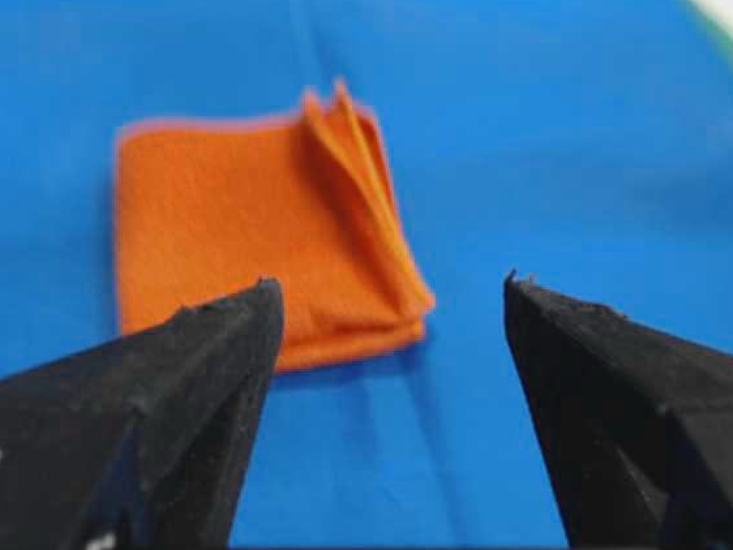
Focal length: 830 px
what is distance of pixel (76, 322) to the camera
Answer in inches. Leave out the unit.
15.8
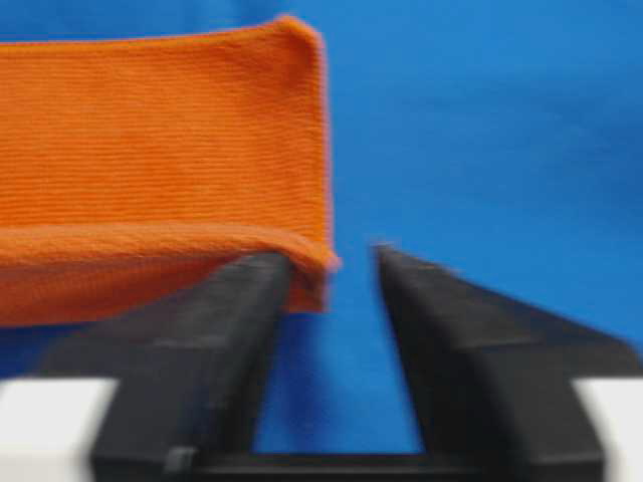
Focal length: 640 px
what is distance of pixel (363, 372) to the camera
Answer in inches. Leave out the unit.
8.0
